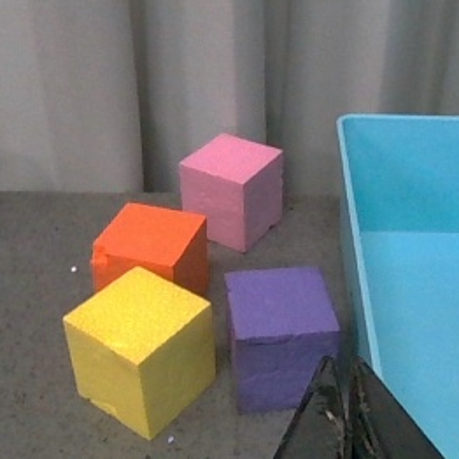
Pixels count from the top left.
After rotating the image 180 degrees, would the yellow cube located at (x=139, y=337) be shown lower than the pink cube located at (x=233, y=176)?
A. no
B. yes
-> A.
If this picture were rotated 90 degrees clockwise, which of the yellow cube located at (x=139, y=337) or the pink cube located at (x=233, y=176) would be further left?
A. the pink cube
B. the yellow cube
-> B.
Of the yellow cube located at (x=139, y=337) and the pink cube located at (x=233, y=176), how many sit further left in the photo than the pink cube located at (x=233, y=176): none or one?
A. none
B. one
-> B.
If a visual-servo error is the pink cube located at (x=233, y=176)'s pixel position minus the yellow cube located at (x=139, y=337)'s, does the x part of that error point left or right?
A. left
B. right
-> B.
